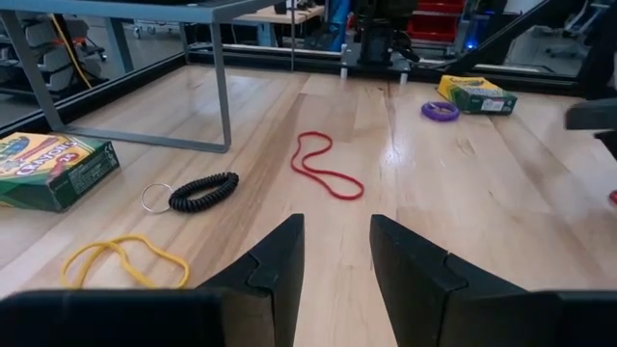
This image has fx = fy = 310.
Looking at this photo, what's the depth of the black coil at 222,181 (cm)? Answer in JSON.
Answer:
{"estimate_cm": 27.7}
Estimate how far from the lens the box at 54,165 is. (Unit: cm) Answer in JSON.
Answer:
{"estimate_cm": 24.7}
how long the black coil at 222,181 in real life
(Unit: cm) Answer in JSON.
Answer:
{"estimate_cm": 5.8}
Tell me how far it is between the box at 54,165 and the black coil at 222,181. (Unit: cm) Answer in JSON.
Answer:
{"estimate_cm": 13.1}
